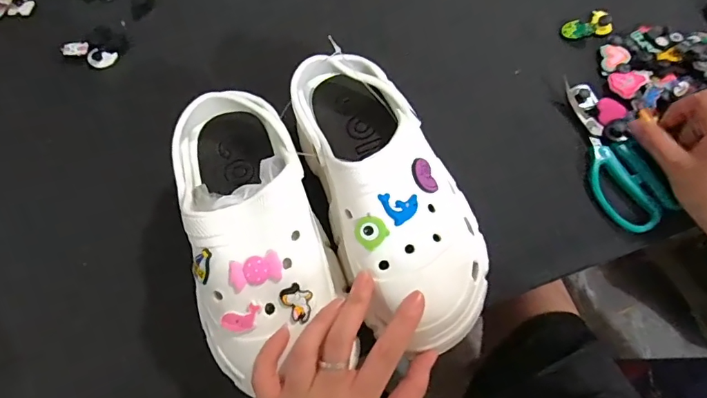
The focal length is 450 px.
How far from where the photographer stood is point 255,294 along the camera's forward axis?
31.0cm

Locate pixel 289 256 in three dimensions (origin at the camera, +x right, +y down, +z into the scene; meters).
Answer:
(-0.044, 0.040, 0.316)

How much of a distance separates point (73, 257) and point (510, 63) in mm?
459

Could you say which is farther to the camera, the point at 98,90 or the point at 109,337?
the point at 98,90

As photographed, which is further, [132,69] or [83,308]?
[132,69]

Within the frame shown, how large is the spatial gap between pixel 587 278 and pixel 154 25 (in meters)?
1.11

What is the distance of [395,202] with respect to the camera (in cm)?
31.4

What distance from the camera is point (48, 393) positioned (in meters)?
0.38

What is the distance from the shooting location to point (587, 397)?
509mm

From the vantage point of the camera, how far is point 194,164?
371 mm

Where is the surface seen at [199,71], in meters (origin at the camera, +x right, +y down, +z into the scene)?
(-0.162, -0.134, 0.479)

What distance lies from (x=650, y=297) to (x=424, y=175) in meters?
1.04

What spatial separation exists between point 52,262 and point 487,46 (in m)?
0.47

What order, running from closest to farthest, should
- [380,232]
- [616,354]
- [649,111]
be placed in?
1. [380,232]
2. [649,111]
3. [616,354]

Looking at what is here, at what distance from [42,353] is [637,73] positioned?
1.951 ft

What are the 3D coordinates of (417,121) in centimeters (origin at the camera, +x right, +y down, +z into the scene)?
(5.1, -6.2, 36.2)

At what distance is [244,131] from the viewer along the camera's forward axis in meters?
0.39

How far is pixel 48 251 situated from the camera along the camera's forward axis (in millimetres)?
408

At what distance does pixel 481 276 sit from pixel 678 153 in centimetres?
20.0

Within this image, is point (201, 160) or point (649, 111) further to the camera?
point (649, 111)

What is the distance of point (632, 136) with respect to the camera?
1.351 feet

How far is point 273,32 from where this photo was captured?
1.672 feet

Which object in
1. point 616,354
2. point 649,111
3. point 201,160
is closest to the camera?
point 201,160
